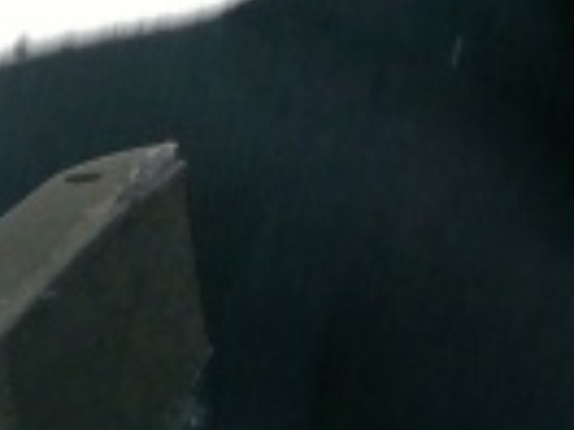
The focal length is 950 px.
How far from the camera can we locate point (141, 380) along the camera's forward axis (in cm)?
9.4

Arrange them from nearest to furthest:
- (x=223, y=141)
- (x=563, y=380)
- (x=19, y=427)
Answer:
(x=19, y=427), (x=563, y=380), (x=223, y=141)

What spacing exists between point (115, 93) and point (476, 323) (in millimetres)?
77

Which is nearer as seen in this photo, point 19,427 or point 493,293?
point 19,427

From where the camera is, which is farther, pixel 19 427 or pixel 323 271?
pixel 323 271

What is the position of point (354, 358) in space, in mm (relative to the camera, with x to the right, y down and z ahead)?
(11, 22, 146)

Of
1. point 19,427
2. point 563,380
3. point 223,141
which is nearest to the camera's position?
point 19,427

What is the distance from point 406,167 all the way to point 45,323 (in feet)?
0.32

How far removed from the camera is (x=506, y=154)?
171 millimetres

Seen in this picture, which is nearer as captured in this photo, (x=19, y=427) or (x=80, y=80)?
(x=19, y=427)

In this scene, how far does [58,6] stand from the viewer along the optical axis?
0.21 metres

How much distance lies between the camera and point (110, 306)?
8.8 centimetres

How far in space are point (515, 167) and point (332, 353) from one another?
0.05 meters

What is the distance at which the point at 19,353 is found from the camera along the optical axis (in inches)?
2.94

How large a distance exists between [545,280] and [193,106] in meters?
0.07

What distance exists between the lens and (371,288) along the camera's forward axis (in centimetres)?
14.9

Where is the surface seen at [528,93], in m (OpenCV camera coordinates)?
(0.046, -0.024, 0.179)

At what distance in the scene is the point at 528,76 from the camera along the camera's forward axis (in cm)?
18.1

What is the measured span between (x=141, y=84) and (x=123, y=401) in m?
0.10

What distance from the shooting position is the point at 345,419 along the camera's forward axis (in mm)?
143

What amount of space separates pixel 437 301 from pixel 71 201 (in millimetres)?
67

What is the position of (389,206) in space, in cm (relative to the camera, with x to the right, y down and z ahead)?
(1.7, -0.1, 15.7)

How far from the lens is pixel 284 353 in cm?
15.1
